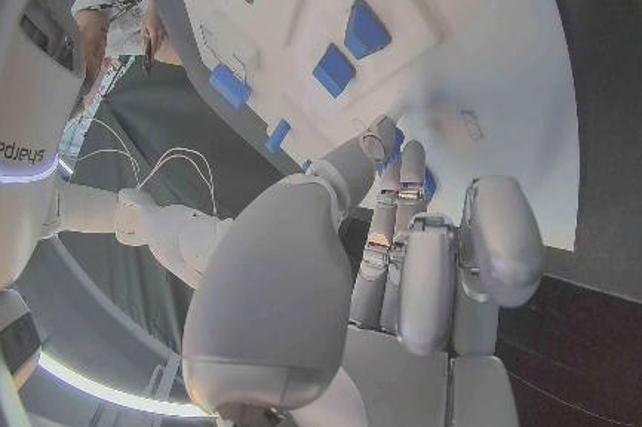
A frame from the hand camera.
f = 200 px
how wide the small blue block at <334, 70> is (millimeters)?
21 millimeters
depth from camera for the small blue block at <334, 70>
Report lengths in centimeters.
11.4 centimeters
